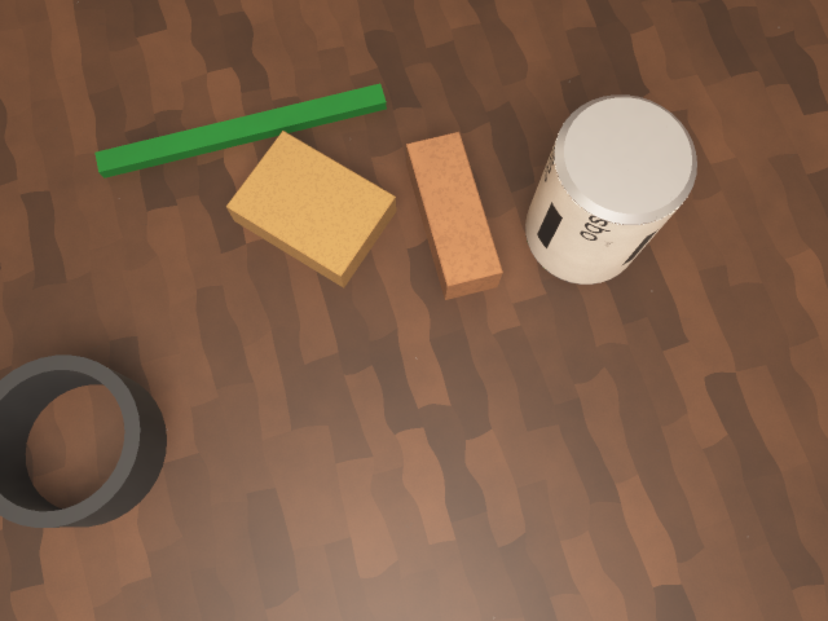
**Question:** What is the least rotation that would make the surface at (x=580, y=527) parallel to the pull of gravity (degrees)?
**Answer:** 90°

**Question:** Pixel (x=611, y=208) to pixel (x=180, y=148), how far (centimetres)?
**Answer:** 28.4 centimetres

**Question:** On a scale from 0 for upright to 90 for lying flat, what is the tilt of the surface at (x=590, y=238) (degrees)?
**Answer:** 0°

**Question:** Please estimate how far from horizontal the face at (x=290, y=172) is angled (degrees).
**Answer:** 0°

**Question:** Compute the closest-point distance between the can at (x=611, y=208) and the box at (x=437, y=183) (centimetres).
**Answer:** 2.7 centimetres

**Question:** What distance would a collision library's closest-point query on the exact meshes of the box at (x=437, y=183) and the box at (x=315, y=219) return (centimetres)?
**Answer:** 1.5 centimetres

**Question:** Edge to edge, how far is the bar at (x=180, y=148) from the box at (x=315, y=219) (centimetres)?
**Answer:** 1.1 centimetres

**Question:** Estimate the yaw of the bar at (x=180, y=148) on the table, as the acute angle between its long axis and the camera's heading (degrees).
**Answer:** 73°

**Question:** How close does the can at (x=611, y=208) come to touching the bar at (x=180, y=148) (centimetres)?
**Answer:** 11.9 centimetres

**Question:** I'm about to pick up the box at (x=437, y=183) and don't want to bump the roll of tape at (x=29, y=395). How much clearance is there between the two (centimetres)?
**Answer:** 18.7 centimetres

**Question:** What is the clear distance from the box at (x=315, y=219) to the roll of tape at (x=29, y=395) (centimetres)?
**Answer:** 11.8 centimetres

